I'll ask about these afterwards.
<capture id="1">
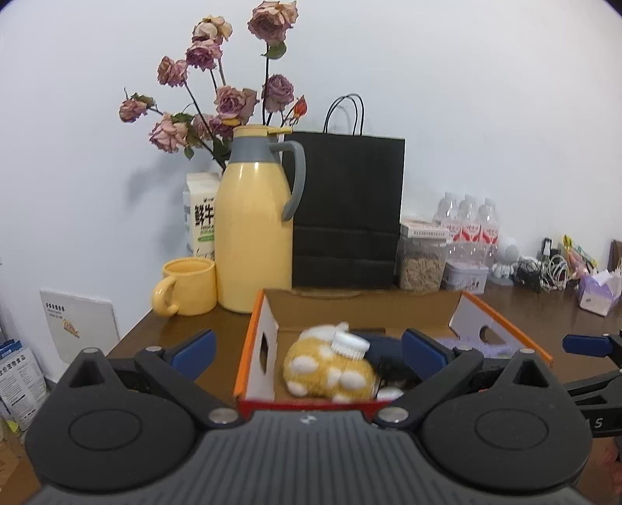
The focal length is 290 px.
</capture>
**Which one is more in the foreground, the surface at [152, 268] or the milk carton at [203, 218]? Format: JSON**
{"result": "milk carton at [203, 218]"}

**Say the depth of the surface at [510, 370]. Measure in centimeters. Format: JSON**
{"result_cm": 7.0}

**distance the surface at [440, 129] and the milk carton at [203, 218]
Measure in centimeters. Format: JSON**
{"result_cm": 60.5}

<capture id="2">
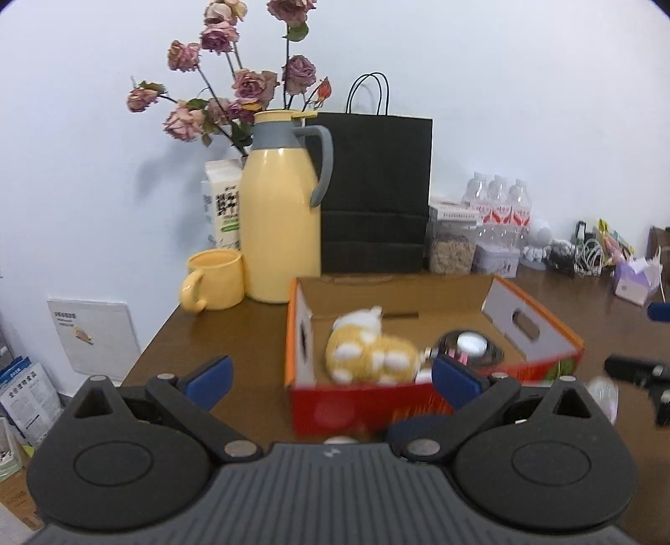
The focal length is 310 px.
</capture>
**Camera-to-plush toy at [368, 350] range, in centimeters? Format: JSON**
{"result_cm": 31.6}

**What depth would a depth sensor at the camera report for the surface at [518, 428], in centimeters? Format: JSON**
{"result_cm": 5.9}

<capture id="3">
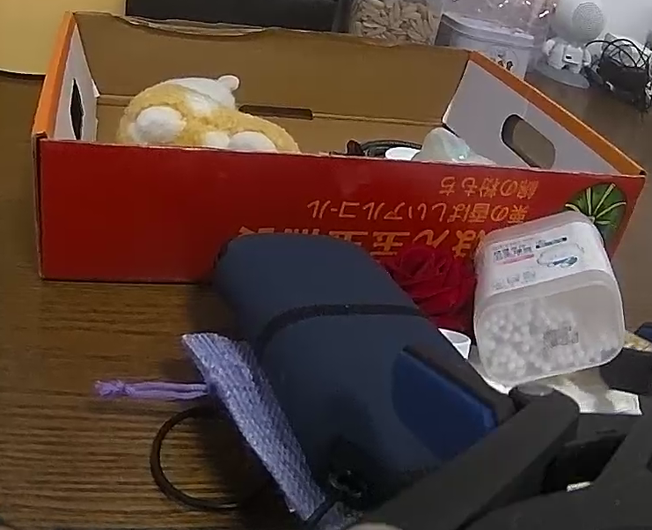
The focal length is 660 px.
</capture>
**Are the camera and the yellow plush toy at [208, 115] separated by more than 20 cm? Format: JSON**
{"result": true}

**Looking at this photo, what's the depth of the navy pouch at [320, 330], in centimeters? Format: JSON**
{"result_cm": 21.3}

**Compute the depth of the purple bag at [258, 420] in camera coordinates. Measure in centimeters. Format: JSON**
{"result_cm": 19.7}

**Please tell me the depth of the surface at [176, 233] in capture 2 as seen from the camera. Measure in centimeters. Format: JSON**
{"result_cm": 73.3}

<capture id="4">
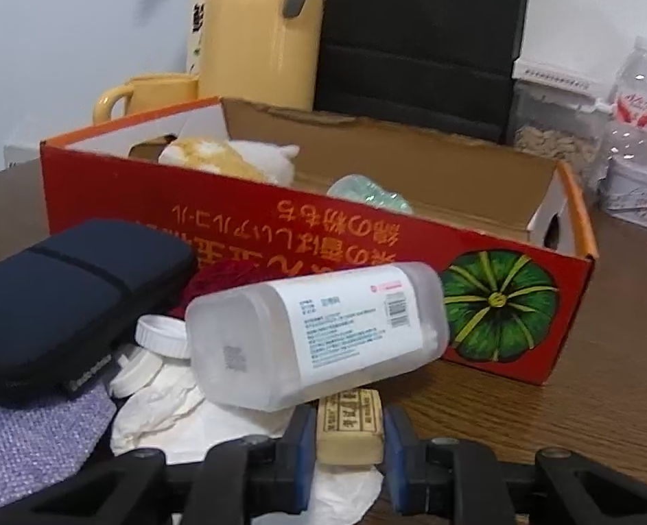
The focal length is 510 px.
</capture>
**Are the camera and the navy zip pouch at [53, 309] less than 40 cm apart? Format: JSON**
{"result": true}

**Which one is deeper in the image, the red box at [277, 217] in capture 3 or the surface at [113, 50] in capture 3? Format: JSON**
{"result": "surface at [113, 50] in capture 3"}

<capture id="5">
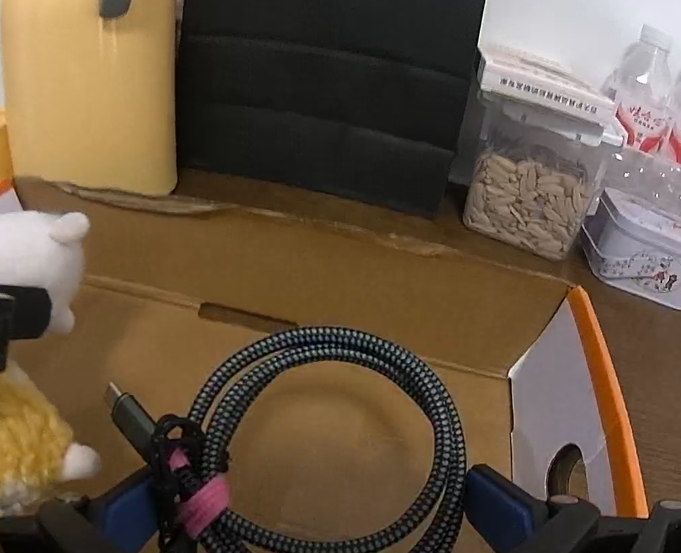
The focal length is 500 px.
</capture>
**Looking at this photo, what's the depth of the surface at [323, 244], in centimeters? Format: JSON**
{"result_cm": 24.4}

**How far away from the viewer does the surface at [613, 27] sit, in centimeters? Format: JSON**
{"result_cm": 39.2}

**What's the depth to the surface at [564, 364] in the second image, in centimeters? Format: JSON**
{"result_cm": 26.2}

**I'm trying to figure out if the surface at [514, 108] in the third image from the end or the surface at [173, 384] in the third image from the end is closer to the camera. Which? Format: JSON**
{"result": "surface at [173, 384] in the third image from the end"}

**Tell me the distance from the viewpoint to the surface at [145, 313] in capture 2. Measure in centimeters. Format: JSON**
{"result_cm": 82.1}

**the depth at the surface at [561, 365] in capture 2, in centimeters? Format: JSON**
{"result_cm": 26.2}

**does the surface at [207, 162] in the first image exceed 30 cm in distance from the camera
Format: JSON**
{"result": true}

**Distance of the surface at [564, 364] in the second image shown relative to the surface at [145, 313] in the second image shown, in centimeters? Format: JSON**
{"result_cm": 98.8}

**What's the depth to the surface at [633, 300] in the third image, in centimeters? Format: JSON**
{"result_cm": 37.7}

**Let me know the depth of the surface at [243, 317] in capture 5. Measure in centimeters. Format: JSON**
{"result_cm": 27.7}

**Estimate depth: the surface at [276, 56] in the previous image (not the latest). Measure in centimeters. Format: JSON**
{"result_cm": 52.5}

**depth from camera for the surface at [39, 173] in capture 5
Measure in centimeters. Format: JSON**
{"result_cm": 32.3}

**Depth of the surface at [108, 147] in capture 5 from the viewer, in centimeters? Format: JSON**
{"result_cm": 32.7}

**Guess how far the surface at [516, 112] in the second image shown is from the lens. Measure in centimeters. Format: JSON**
{"result_cm": 62.1}

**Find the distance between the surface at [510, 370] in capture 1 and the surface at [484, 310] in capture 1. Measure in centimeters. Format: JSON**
{"result_cm": 35.9}

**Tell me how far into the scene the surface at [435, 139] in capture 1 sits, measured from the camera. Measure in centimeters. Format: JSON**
{"result_cm": 64.4}

